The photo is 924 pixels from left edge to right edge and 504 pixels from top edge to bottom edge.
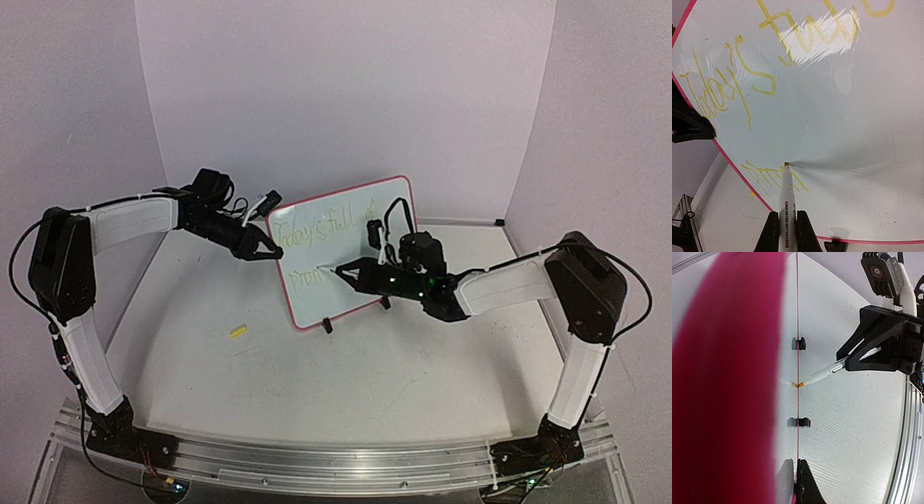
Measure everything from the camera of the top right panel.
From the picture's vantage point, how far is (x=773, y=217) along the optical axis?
0.09 meters

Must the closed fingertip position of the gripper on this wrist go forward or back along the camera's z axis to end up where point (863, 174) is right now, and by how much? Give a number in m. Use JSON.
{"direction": "forward", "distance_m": 0.026}

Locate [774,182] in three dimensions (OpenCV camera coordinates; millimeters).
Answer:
(-23, 56, 173)

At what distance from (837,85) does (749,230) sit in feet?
1.11

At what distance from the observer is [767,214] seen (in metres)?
0.31

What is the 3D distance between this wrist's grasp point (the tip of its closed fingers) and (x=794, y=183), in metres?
0.06

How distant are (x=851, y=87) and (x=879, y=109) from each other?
20 millimetres

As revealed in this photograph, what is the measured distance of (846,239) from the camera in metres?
0.18

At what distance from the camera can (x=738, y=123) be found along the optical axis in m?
0.15

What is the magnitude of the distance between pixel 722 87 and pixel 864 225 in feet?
0.58

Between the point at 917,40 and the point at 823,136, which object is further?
the point at 823,136

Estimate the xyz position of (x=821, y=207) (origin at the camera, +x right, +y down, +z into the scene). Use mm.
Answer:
(23, 78, 161)

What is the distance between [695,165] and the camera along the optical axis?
22.57 inches

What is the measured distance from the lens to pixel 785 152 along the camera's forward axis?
0.464 feet

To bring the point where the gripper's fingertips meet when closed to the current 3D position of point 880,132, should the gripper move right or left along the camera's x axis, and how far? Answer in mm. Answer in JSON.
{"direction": "right", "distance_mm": 50}

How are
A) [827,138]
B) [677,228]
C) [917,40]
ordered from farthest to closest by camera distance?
[677,228], [827,138], [917,40]

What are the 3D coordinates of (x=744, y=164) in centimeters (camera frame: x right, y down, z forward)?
(-5.5, 4.0, 17.9)

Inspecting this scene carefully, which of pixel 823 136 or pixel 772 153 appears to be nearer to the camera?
pixel 823 136

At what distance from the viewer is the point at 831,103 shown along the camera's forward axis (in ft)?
0.34

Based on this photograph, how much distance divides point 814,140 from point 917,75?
7.6cm

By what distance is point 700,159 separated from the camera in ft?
1.91

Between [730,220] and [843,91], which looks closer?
[843,91]

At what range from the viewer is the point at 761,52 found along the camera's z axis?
10.2cm

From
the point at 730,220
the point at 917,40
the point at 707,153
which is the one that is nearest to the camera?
the point at 917,40

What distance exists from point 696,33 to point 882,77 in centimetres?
13.3

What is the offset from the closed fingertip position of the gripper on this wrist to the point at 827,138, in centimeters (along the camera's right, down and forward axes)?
(2.2, -4.4, 2.3)

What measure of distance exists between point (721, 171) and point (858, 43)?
1.799 ft
